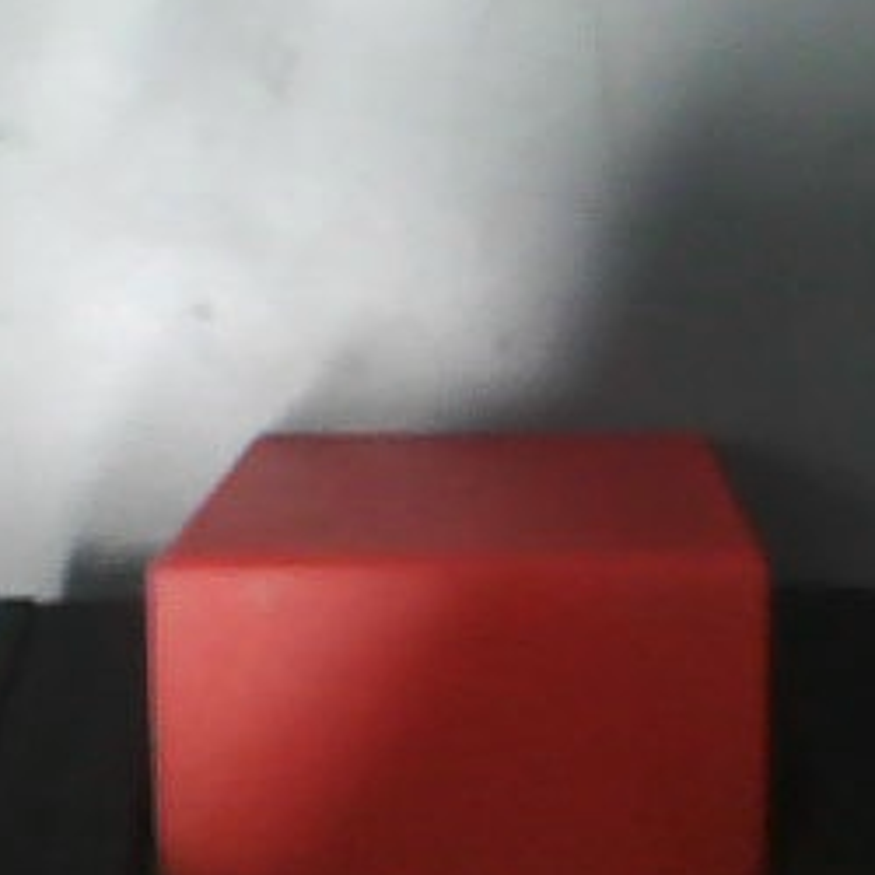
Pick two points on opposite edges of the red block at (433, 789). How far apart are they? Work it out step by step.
True size: about 3.2 cm
Edge pixels: (159, 789), (764, 789)
Size in pixels = 764 - 159 = 605 px
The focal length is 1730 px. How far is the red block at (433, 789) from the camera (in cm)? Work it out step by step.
Depth = focal length * true size / size in pixels = 1730 * 3.2 / 605 = 9.2 cm
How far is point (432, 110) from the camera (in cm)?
13.1
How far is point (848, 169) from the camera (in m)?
0.129
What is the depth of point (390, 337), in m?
0.133
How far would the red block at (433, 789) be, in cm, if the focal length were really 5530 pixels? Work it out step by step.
Depth = focal length * true size / size in pixels = 5530 * 3.2 / 605 = 29.2 cm
